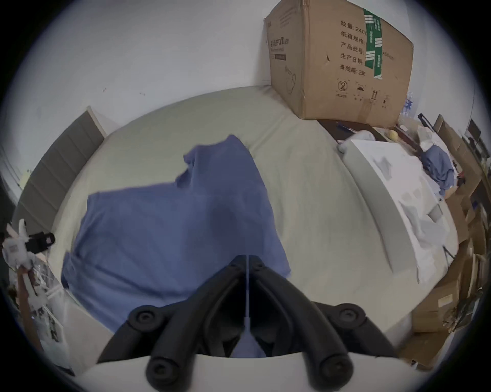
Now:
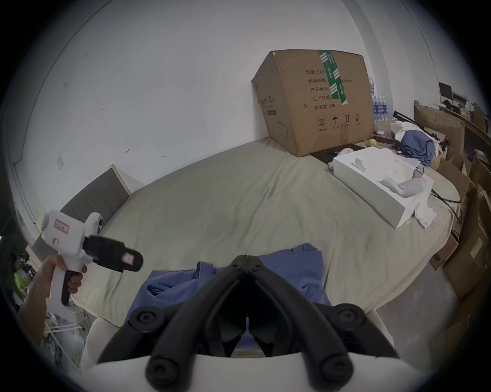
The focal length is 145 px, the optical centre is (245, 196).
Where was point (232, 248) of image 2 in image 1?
[181, 242]
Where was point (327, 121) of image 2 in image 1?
[350, 88]
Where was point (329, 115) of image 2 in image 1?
[354, 83]
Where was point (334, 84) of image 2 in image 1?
[373, 52]
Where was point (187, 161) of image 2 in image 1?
[169, 99]
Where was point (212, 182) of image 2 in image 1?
[185, 131]
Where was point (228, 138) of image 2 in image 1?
[220, 78]
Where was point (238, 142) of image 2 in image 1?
[232, 84]
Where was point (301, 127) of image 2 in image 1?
[315, 84]
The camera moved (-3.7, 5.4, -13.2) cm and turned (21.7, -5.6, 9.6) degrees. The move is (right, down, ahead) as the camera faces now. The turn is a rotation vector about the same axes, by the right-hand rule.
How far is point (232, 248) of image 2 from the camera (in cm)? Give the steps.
In image 1: (181, 242)
Lens distortion: too large to triangulate
Estimated depth: about 32.1 cm
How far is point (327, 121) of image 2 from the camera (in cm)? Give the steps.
In image 1: (350, 88)
Lens distortion: too large to triangulate
Estimated depth: about 54.2 cm
